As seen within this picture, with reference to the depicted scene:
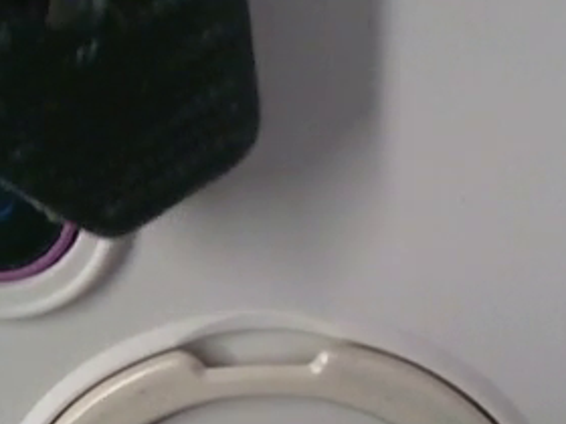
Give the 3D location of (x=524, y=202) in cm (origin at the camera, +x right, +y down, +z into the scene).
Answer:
(1.9, -0.1, 6.4)

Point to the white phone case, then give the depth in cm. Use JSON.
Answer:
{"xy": [476, 99], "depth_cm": 6.2}

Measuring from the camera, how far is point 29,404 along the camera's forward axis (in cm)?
7.1

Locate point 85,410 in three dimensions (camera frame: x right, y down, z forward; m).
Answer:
(-0.018, 0.018, 0.069)

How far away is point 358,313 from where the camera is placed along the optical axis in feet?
0.221

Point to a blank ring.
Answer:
(279, 384)

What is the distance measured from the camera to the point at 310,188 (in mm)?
64

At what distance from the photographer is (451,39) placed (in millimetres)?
61

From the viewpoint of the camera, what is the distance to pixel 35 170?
0.054 metres

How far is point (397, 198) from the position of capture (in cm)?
6.4

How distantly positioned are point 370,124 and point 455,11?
0.010m

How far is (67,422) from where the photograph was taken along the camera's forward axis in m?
0.069

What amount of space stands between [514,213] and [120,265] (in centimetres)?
3.3

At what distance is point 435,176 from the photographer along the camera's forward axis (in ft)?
0.209
